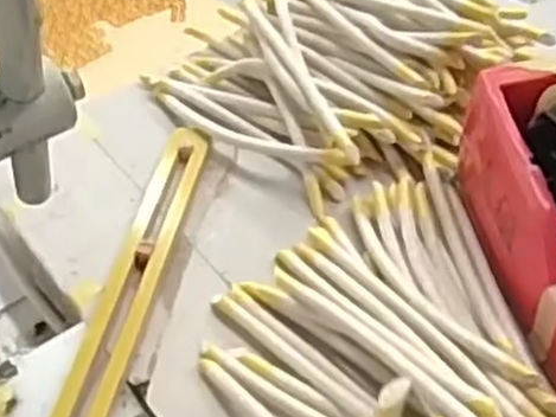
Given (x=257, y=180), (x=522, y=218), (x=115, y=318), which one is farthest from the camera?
(x=257, y=180)

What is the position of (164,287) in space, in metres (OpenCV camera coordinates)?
(-0.069, 0.048, 0.551)

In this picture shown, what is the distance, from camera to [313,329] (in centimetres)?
50.8

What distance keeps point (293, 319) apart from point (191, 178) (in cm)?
14.6

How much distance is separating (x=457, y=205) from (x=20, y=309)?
12.02 inches

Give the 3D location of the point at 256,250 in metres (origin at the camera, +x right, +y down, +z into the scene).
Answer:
(-0.013, 0.026, 0.569)

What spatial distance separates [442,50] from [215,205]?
186 millimetres

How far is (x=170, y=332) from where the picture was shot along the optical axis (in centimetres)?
53.1

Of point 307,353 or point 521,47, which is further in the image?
point 521,47

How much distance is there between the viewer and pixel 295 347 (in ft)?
1.66

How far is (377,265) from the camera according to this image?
53.1 centimetres

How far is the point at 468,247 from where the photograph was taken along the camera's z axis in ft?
1.78

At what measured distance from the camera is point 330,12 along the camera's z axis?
64.3cm

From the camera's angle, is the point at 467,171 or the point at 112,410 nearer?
the point at 112,410

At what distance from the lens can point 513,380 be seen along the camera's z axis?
45.8cm

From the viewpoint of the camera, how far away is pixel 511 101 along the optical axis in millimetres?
509

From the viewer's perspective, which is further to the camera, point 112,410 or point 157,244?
point 157,244

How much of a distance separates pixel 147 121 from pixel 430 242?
0.784ft

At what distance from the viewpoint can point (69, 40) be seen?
32.12 inches

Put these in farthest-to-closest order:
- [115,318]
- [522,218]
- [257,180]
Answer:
[257,180] → [115,318] → [522,218]

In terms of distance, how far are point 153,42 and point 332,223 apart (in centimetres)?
33.1

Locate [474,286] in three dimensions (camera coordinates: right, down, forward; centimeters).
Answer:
(11.6, 4.5, 52.0)

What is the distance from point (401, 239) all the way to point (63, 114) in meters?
0.24
